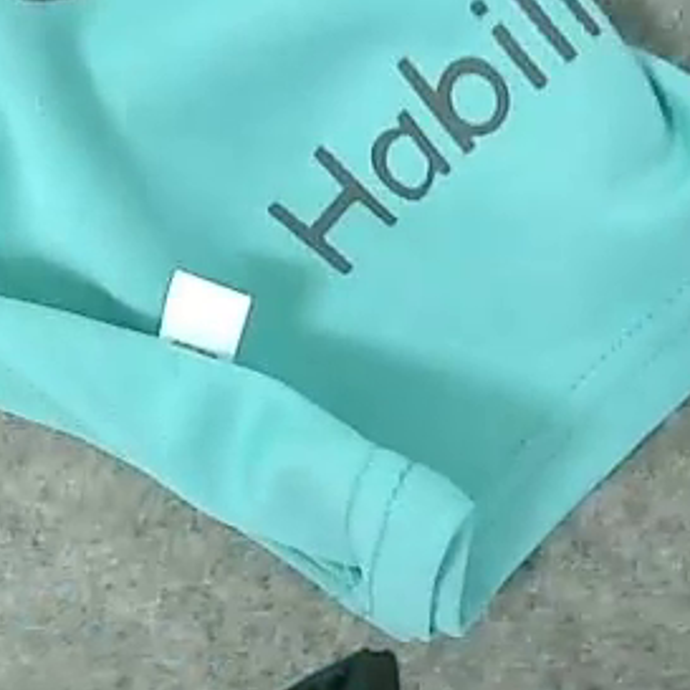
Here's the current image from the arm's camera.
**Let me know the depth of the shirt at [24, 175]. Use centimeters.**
19.7 centimeters

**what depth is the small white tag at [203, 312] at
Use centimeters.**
19.9 centimeters

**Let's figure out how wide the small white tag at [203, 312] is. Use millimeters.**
14 millimeters

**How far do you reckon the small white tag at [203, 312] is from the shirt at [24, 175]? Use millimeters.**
38 millimeters

